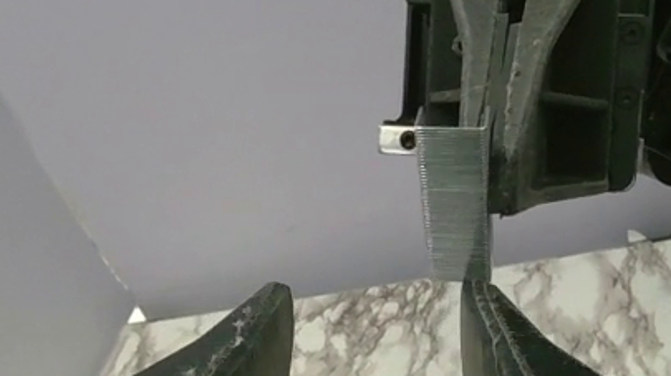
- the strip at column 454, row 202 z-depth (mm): 137
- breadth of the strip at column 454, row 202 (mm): 12
